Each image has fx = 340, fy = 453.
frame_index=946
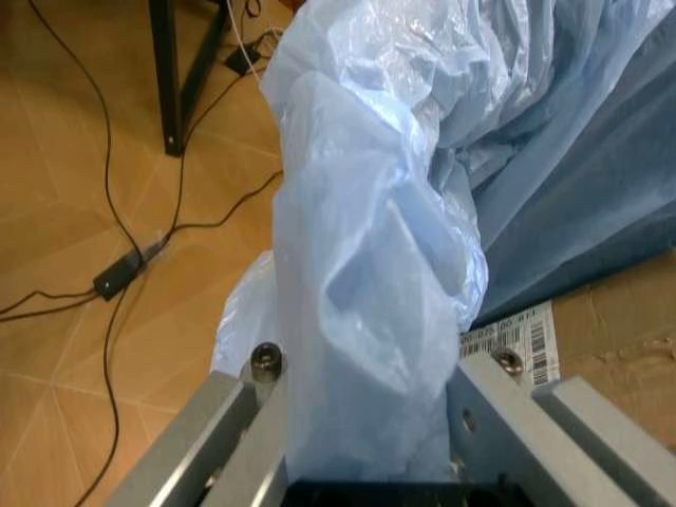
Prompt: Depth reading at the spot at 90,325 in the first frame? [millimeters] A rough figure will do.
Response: 891 millimeters

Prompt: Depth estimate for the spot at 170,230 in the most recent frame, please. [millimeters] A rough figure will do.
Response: 1081 millimeters

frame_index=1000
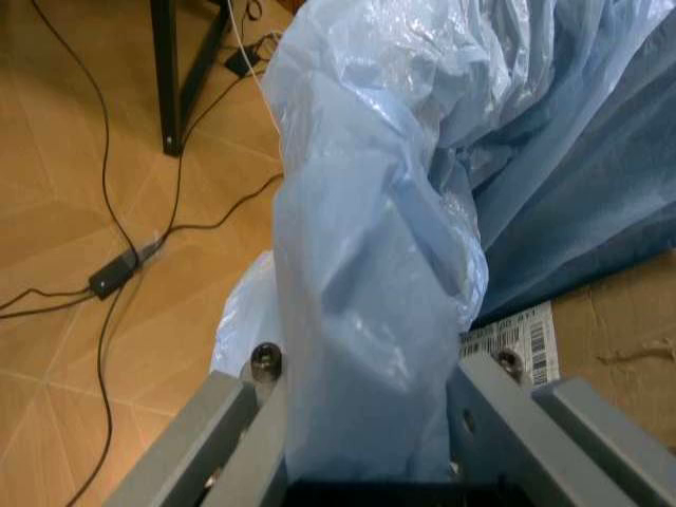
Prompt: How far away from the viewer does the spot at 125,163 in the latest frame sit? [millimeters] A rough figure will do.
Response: 1147 millimeters

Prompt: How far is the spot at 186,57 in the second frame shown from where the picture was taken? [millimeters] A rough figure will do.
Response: 1500 millimeters

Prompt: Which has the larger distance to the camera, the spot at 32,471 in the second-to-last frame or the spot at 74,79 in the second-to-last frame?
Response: the spot at 74,79 in the second-to-last frame

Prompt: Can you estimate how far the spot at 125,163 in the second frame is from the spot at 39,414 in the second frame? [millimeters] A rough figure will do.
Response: 629 millimeters

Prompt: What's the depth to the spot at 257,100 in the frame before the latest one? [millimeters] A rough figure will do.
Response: 1473 millimeters

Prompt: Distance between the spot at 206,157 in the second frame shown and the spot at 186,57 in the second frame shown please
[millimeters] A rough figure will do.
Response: 490 millimeters

